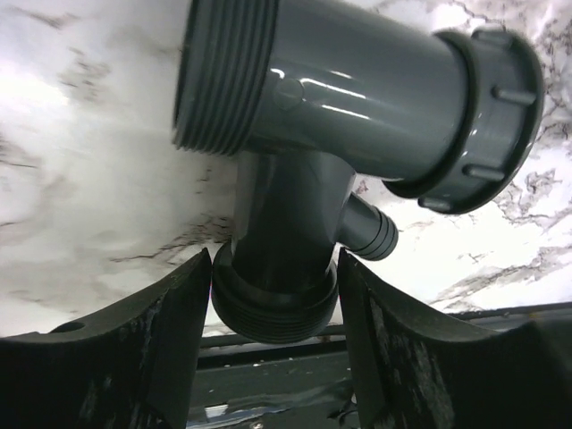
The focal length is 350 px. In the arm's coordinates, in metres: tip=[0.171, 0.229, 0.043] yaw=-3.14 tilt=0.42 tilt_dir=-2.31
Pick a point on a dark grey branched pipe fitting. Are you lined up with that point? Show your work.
Dark grey branched pipe fitting: pixel (323, 91)
Spot straight below the gripper: (274, 262)
Gap right in the picture ≈ 0.007 m
Gap up in the picture ≈ 0.076 m
Picture right, in the arm's axes = (cos(yaw), sin(yaw)) = (cos(-3.14), sin(-3.14)) = (-1.000, -0.002)
Picture up, in the arm's axes = (-sin(yaw), cos(yaw)) = (0.002, -1.000)
Move = gap right × picture right + gap up × picture up = 0.007 × (-1.000, -0.002) + 0.076 × (0.002, -1.000) = (-0.007, -0.076) m
New position = tip + move = (0.171, 0.229) + (-0.007, -0.076) = (0.164, 0.153) m
Distance to move = √((-0.007)² + (-0.076)²) = 0.076 m
Lined up (within 0.02 m)? 0.076 ≥ 0.02, so no
